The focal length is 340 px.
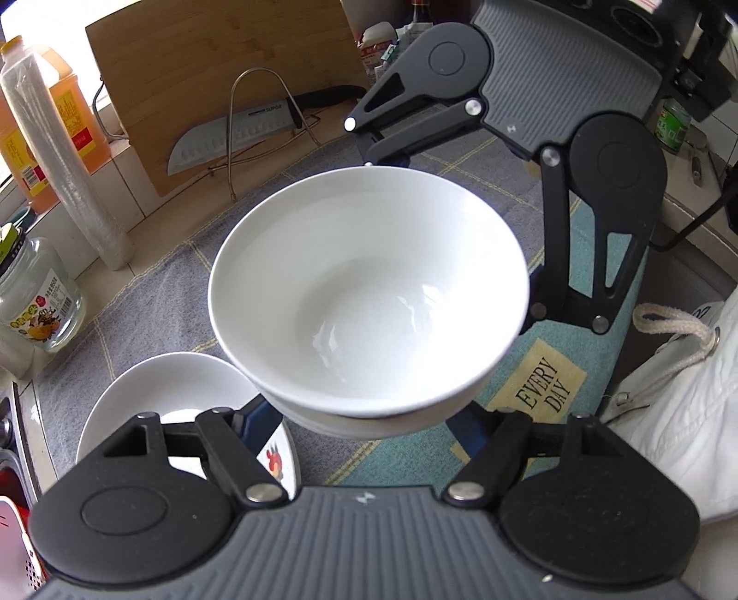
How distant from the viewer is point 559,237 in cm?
11.7

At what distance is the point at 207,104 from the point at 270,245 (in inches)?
12.77

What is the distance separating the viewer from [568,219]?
0.12 m

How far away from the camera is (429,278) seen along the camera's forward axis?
0.15 meters

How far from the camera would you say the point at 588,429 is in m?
0.08

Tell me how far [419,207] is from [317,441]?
172mm

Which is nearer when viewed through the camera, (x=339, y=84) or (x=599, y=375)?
(x=599, y=375)

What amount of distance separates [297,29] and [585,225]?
45.3 centimetres

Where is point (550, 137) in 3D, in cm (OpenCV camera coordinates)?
(7.2, -6.7, 10.8)

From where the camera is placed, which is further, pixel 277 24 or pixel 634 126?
pixel 277 24

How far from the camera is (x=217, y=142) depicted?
1.154ft

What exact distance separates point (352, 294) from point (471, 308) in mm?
53

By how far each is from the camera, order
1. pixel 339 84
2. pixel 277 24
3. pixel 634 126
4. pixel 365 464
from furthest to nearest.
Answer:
pixel 339 84 > pixel 277 24 > pixel 365 464 > pixel 634 126

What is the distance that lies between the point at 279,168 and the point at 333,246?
337 millimetres

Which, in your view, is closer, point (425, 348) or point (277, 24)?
point (425, 348)

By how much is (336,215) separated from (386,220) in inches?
0.88

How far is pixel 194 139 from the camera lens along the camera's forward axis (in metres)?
0.33

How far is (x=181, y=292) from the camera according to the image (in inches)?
12.43

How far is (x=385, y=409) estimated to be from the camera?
0.08 meters

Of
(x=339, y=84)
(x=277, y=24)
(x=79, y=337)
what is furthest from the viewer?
(x=339, y=84)

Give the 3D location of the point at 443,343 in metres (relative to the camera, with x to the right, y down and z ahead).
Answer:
(0.032, 0.014, 0.140)

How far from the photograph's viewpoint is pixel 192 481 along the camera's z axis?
0.06 m

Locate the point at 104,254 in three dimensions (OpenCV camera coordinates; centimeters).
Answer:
(-32.6, -7.0, 33.6)
